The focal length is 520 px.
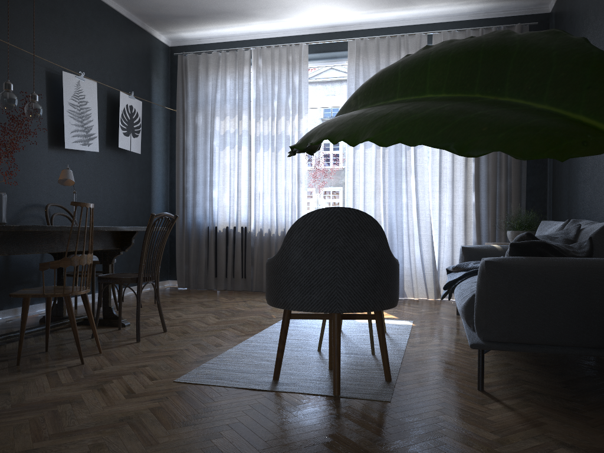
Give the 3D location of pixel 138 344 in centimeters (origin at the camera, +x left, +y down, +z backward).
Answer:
(100, 67, -322)

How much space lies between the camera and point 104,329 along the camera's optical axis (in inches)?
145

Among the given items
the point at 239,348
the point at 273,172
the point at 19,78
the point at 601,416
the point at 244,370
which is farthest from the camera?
the point at 273,172

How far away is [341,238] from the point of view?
2211mm

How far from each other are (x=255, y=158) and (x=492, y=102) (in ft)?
18.9

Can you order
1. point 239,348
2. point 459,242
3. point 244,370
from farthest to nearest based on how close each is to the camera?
point 459,242, point 239,348, point 244,370

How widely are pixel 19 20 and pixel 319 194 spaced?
3.30 m

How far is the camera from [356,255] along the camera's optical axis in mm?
2234

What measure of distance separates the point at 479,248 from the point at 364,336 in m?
1.41

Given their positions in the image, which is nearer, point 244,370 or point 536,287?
point 536,287

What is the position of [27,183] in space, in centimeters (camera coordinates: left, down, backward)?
(222, -41, -423)

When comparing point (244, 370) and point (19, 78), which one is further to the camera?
point (19, 78)

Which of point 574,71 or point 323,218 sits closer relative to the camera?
point 574,71

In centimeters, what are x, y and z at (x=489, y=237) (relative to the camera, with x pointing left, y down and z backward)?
(-191, 3, -532)

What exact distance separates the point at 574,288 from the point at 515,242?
1.14 feet

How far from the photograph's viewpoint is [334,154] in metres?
6.13

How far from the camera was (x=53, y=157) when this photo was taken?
4.52 m

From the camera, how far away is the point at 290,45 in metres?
5.83

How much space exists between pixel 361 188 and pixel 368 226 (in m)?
3.48

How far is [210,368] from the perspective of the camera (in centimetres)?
265

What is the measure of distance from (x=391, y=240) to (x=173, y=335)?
280 centimetres

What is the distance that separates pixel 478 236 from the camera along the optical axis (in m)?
5.31

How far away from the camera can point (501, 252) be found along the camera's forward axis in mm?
4185
